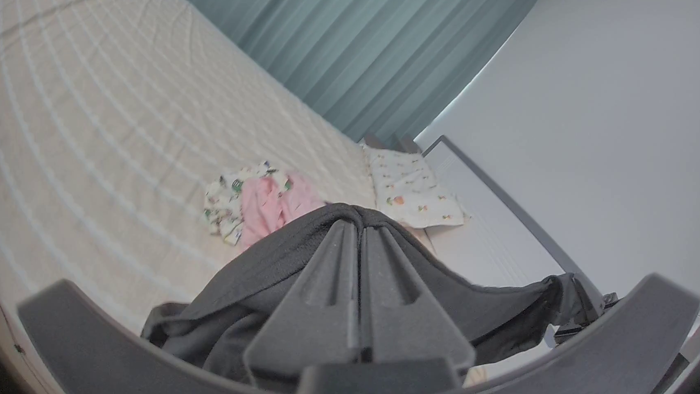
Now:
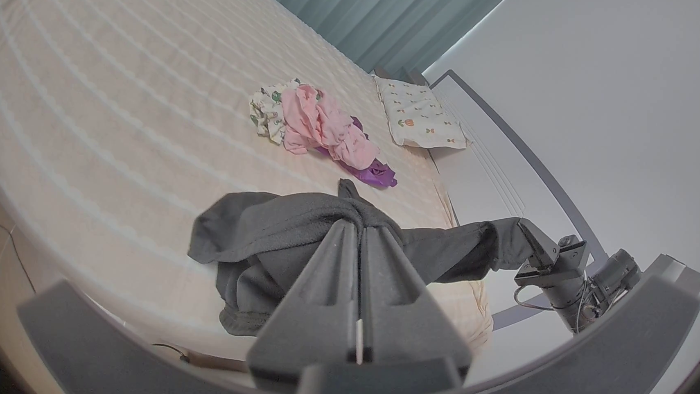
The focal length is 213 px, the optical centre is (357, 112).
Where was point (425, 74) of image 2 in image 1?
[417, 140]
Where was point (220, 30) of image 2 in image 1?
[189, 104]
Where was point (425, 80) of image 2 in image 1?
[417, 147]
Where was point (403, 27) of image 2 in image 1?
[393, 93]
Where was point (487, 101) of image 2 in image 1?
[484, 168]
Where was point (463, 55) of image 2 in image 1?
[456, 118]
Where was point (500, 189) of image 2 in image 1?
[504, 269]
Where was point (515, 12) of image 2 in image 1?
[504, 68]
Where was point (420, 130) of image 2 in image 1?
[411, 208]
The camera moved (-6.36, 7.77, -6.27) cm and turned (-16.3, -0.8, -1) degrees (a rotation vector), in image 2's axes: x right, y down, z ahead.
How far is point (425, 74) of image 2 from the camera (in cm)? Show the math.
Same point in image 1: (417, 140)
Lens distortion: small
With the camera's turn undone = (417, 140) rotated by (16.3, 0.8, 1) degrees = (420, 80)
Disparity in y = 80 − 74 = 6 px, too small to triangulate
Depth ≈ 182.1 cm
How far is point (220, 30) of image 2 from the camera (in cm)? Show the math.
Same point in image 1: (189, 104)
Lens distortion: too large to triangulate
Depth ≈ 58.4 cm
